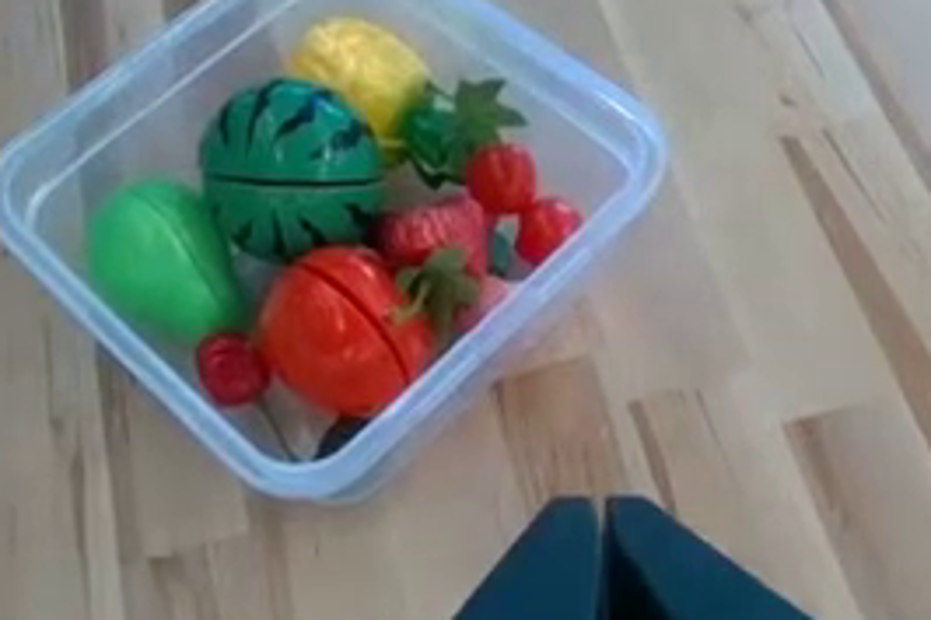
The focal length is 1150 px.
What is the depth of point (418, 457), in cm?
38.5
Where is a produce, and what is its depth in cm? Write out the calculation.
Pixel: (358, 61)
Endpoints: (313, 25), (405, 111)
Span in the image = sqrt((405 - 313)^2 + (111 - 25)^2) = 126 px
Real span ≈ 4.5 cm
Depth = focal length * real span / span in the image = 1150 * 4.5 / 126 = 41.1 cm
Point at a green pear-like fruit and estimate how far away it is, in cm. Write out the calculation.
Pixel: (155, 246)
Endpoints: (135, 183), (182, 337)
Span in the image = sqrt((182 - 135)^2 + (337 - 183)^2) = 161 px
Real span ≈ 5.5 cm
Depth = focal length * real span / span in the image = 1150 * 5.5 / 161 = 39.3 cm
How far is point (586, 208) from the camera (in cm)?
42.4
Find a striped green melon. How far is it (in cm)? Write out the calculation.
Pixel: (288, 148)
Endpoints: (204, 192), (376, 144)
Span in the image = sqrt((376 - 204)^2 + (192 - 144)^2) = 179 px
Real span ≈ 5.9 cm
Depth = focal length * real span / span in the image = 1150 * 5.9 / 179 = 37.9 cm
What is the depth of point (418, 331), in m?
0.358
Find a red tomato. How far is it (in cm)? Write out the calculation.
Pixel: (344, 341)
Endpoints: (283, 273), (402, 392)
Span in the image = sqrt((402 - 283)^2 + (392 - 273)^2) = 168 px
Real span ≈ 5.2 cm
Depth = focal length * real span / span in the image = 1150 * 5.2 / 168 = 35.6 cm
